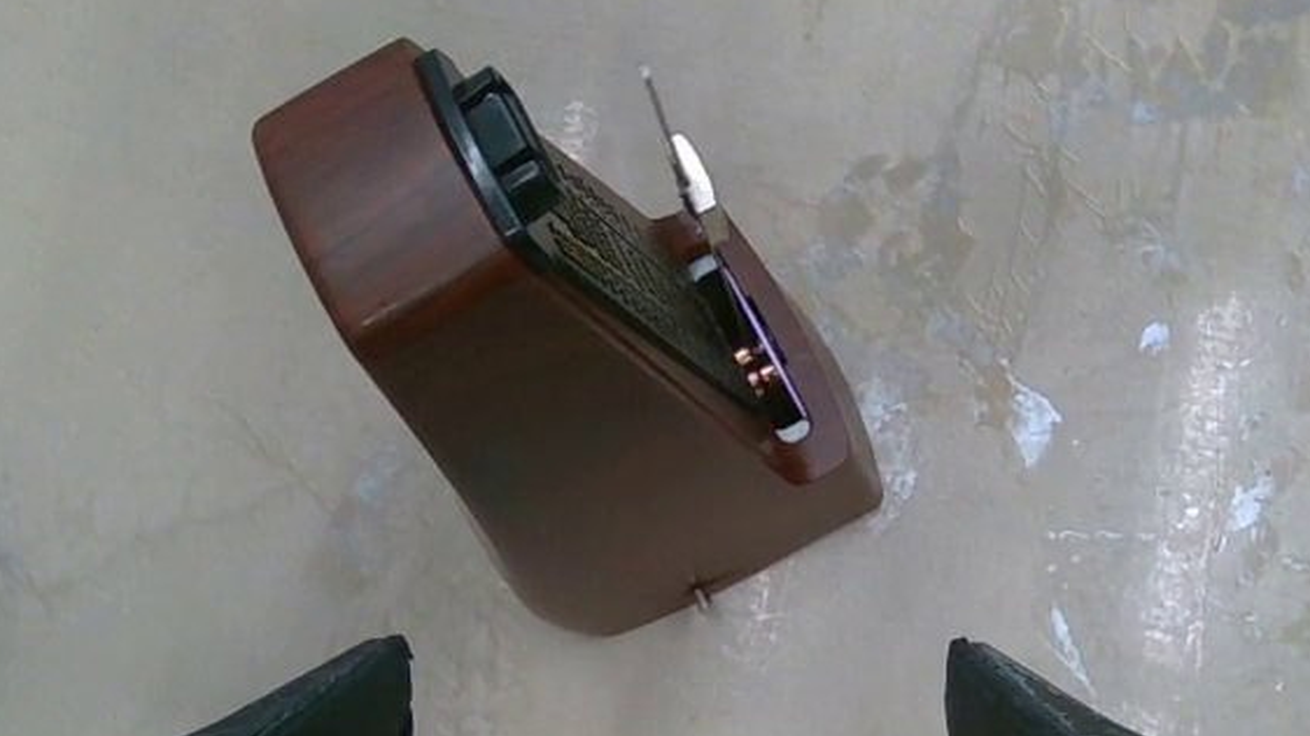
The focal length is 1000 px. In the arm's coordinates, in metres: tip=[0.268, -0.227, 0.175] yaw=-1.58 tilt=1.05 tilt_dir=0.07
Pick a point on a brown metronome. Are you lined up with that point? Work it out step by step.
Brown metronome: at (586, 345)
Spot straight below the gripper: (766, 688)
Gap right in the image ≈ -0.012 m
Gap up in the image ≈ 0.047 m
Image right, in the arm's axes = (cos(yaw), sin(yaw)) = (cos(-1.58), sin(-1.58)) = (-0.009, -1.000)
Image up, in the arm's axes = (-sin(yaw), cos(yaw)) = (1.000, -0.009)
Move = gap right × image right + gap up × image up = -0.012 × (-0.009, -1.000) + 0.047 × (1.000, -0.009) = (0.047, 0.012) m
Goal = tip + move = (0.268, -0.227) + (0.047, 0.012) = (0.315, -0.215) m
Length of the move = √(0.047² + 0.012²) = 0.049 m
Lined up (within 0.02 m)? 0.049 ≥ 0.02, so no
